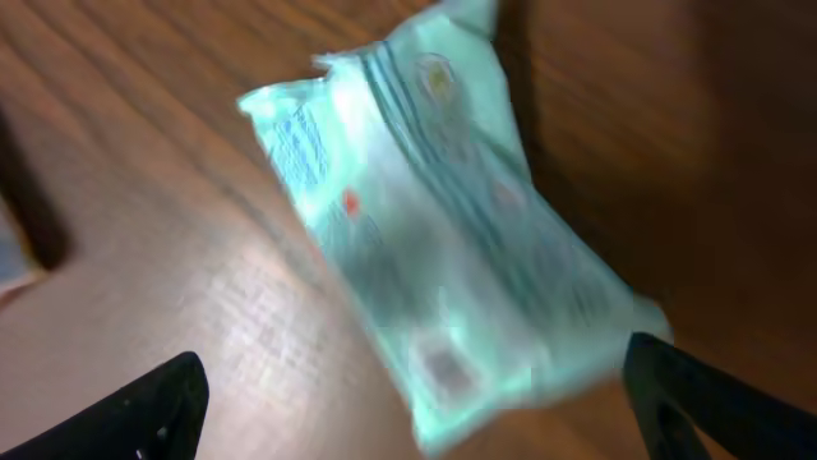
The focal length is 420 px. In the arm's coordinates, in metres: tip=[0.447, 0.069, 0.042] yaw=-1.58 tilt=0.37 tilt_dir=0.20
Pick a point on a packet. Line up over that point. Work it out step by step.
Packet: at (501, 314)
Spot straight below the gripper: (414, 329)
Offset right in the image ≈ 0.026 m
Offset up in the image ≈ 0.006 m
Image right, in the arm's axes = (cos(yaw), sin(yaw)) = (cos(-1.58), sin(-1.58)) = (-0.009, -1.000)
Image up, in the arm's axes = (-sin(yaw), cos(yaw)) = (1.000, -0.009)
Move = offset right × image right + offset up × image up = 0.026 × (-0.009, -1.000) + 0.006 × (1.000, -0.009) = (0.006, -0.026) m
New position = tip + move = (0.447, 0.069) + (0.006, -0.026) = (0.453, 0.043) m
Distance to move = √(0.006² + (-0.026)²) = 0.027 m
Lined up to begin with (within 0.02 m)? 0.027 ≥ 0.02, so no
